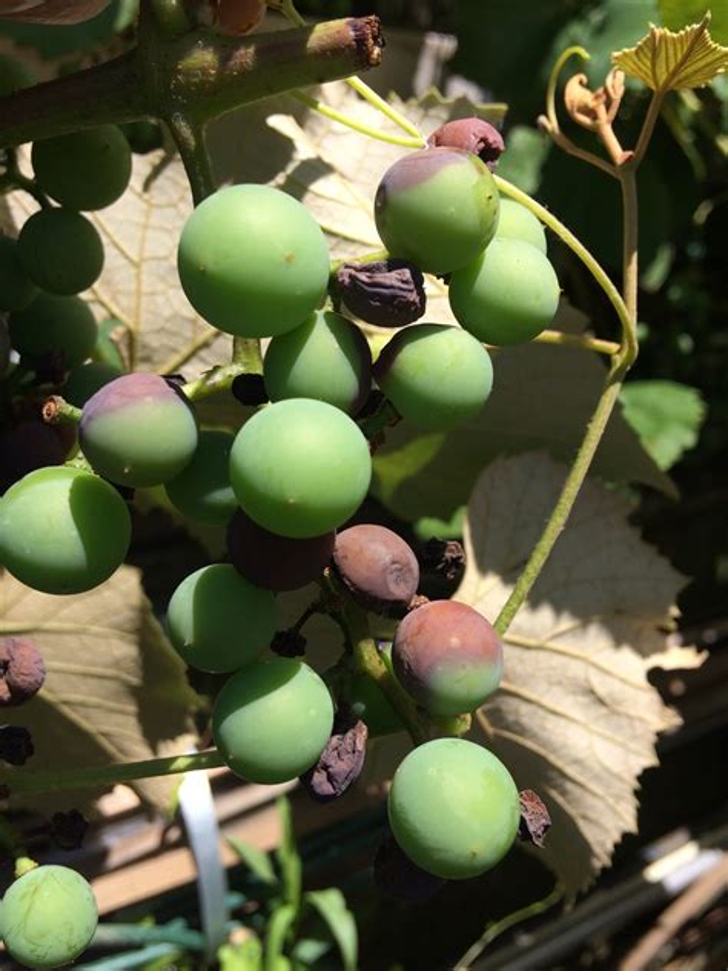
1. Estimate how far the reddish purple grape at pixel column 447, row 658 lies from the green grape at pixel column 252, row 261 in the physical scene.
About 5 centimeters.
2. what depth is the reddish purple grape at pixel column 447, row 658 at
About 17 centimeters.
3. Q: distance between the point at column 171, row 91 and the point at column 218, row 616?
About 6 centimeters.
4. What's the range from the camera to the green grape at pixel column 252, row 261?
About 16 centimeters.
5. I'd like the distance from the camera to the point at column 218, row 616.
About 17 centimeters.
